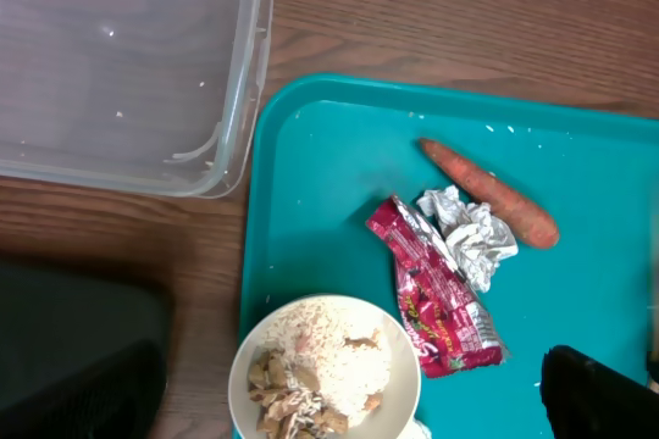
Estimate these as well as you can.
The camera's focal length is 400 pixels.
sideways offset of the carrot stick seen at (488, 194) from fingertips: Right by 3.7 in
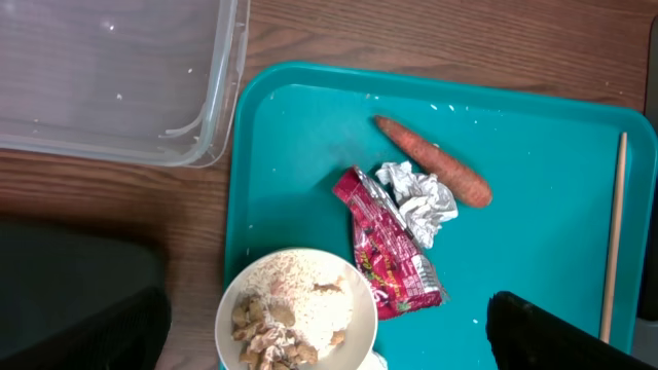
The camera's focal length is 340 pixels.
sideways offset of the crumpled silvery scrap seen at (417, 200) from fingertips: Right by 2.7 in
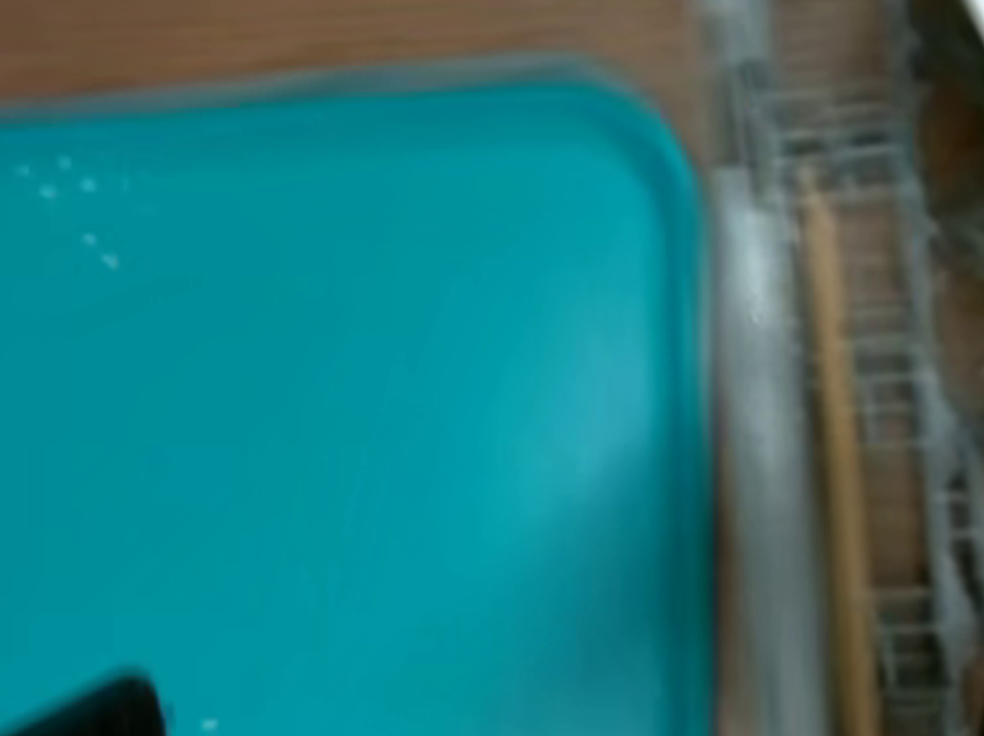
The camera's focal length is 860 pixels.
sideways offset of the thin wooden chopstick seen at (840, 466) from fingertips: Right by 2.9 in
